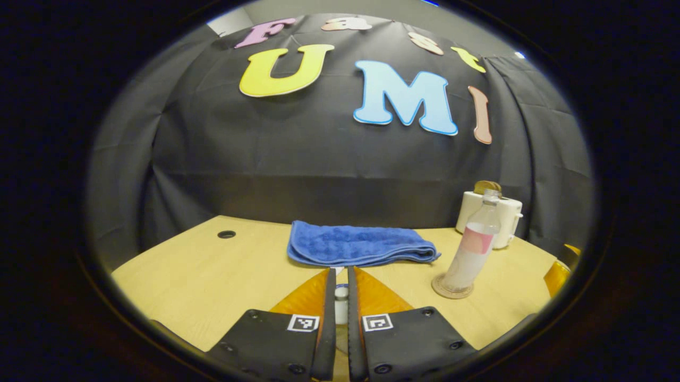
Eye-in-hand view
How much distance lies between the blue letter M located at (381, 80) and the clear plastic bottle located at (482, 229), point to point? They're about 596 millimeters apart.
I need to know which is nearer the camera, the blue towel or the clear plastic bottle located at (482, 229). It looks like the clear plastic bottle is nearer.
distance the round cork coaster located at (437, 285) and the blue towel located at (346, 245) Looks like 235 millimeters.
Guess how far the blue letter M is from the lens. The depth is 465 millimeters.
